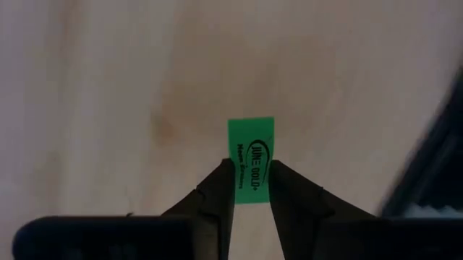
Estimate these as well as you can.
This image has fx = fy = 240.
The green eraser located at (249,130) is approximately 17 millimeters in width.
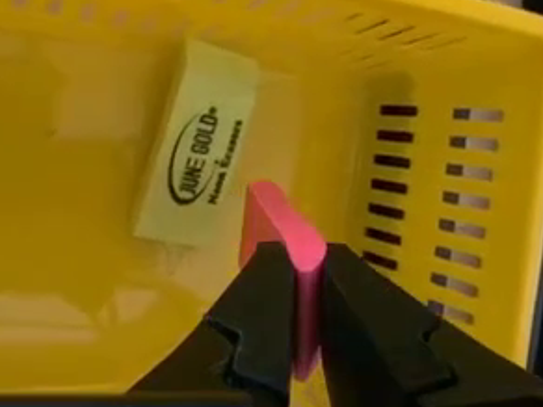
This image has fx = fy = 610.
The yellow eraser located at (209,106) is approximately 20 millimeters in width.
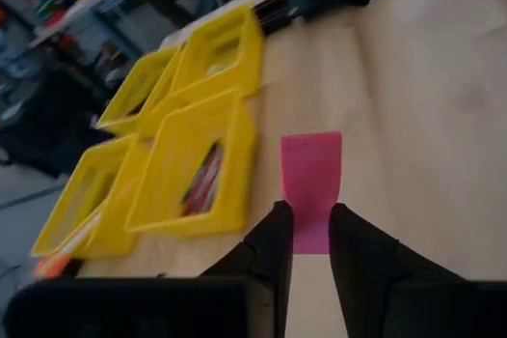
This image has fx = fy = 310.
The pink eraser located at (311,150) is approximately 19 millimeters in width.
